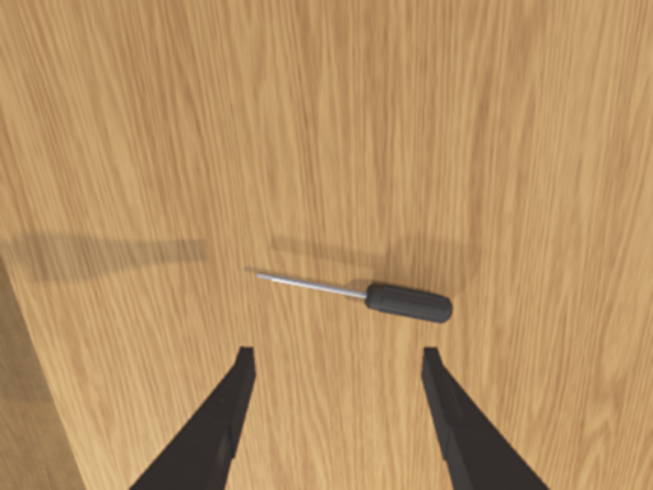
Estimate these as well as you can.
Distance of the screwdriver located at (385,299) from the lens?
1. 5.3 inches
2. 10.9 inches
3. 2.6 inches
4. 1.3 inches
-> 2.
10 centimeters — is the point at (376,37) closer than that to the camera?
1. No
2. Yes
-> 1.
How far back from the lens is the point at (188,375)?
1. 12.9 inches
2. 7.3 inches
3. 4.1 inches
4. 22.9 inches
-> 1.
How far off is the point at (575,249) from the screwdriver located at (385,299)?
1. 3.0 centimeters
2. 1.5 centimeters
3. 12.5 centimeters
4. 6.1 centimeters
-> 3.
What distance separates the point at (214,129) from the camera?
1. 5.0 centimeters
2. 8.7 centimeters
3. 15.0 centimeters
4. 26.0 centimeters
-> 4.
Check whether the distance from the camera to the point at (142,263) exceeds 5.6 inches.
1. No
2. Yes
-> 2.
